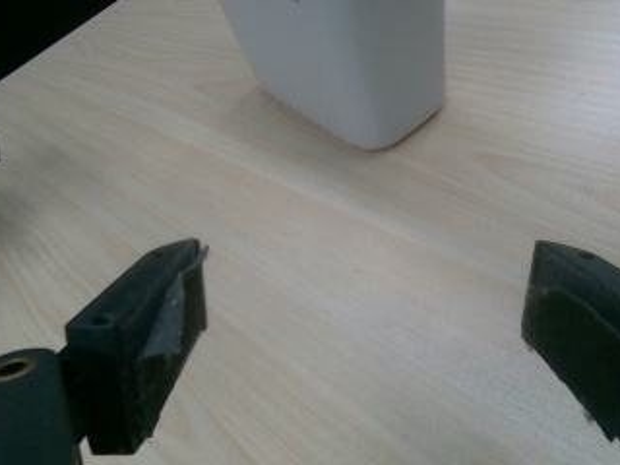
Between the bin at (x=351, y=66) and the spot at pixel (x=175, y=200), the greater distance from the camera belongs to the spot at pixel (x=175, y=200).
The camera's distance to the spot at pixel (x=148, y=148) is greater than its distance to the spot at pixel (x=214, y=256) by 3.2 inches.
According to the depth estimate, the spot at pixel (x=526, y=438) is 5.7 inches from the camera.
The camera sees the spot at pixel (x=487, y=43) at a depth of 10.9 inches.
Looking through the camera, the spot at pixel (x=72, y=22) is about 22.4 inches away.
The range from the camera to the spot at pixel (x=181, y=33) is 16.6 inches.
